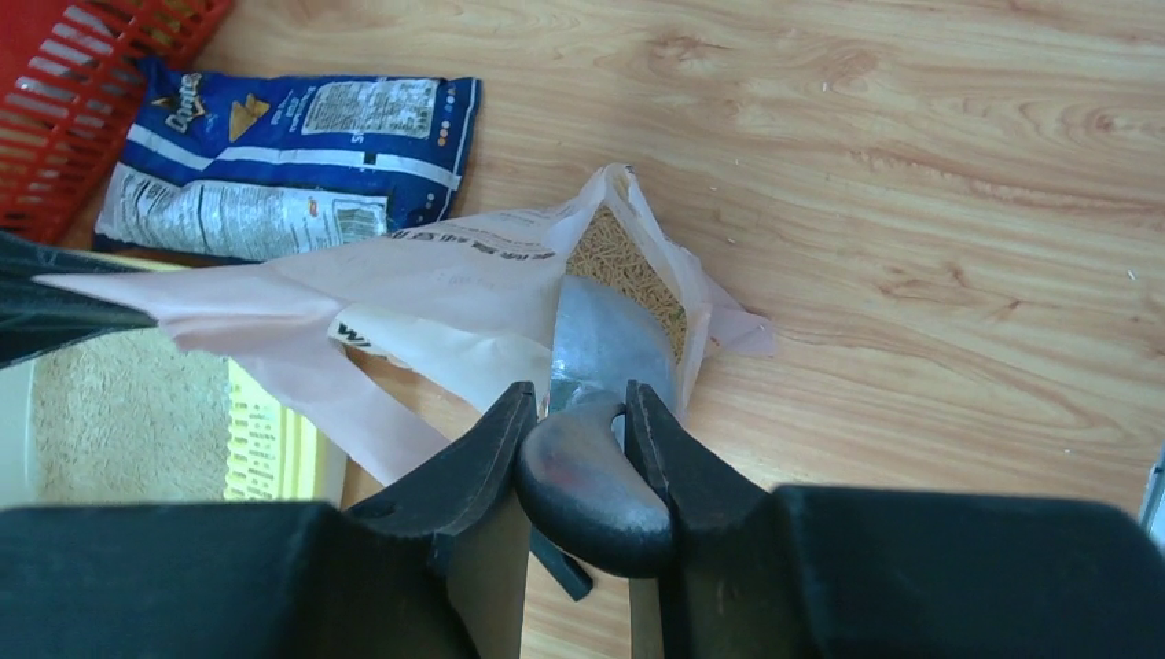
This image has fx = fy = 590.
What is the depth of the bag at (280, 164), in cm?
44.0
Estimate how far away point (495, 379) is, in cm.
18.0
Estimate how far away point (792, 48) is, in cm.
40.6
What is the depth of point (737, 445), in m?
0.421
